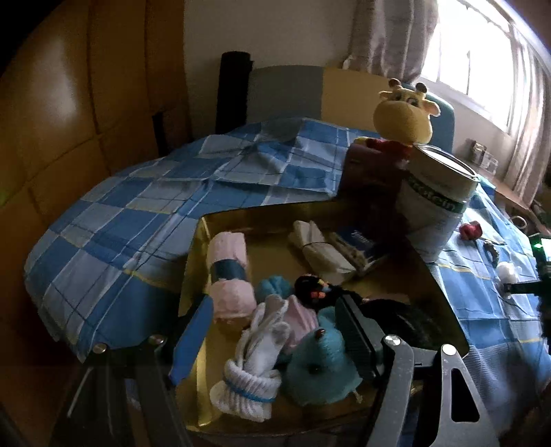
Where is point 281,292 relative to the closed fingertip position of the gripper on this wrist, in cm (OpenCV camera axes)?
(0.9, 2.3, 9.6)

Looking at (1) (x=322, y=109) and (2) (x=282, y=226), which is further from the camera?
(1) (x=322, y=109)

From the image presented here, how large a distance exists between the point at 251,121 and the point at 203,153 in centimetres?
41.3

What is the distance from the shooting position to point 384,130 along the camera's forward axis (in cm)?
29.7

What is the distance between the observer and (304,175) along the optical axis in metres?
0.497

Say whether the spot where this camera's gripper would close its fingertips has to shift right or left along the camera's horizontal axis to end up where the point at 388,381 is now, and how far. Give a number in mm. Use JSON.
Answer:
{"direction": "right", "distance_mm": 37}

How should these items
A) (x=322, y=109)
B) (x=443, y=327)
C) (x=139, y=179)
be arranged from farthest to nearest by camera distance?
(x=322, y=109) > (x=139, y=179) > (x=443, y=327)

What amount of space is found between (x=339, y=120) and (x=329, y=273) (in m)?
0.883

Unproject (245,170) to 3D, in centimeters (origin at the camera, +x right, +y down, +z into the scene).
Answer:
(-7.3, -18.0, 52.4)

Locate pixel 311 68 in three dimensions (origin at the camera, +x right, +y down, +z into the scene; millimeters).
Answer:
(186, -833, 766)

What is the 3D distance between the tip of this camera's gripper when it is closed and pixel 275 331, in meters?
0.060

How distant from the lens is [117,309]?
0.225 m

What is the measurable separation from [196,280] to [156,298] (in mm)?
73

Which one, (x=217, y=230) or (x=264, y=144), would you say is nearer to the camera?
(x=217, y=230)

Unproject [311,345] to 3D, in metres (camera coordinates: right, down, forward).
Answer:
(0.028, 0.078, 0.141)

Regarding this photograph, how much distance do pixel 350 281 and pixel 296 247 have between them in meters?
0.093

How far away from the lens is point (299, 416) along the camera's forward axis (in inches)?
5.67

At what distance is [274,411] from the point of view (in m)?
0.149

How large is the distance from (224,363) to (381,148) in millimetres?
433

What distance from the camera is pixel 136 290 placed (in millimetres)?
254

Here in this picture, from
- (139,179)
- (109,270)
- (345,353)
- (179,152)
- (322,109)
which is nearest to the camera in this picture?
(345,353)

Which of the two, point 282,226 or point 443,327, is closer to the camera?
point 443,327

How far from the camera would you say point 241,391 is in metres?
0.132

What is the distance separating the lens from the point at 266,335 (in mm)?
167

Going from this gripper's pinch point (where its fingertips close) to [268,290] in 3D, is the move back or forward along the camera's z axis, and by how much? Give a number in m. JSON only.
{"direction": "forward", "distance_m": 0.094}

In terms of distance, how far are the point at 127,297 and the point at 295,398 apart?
0.834ft

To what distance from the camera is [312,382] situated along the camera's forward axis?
134 mm
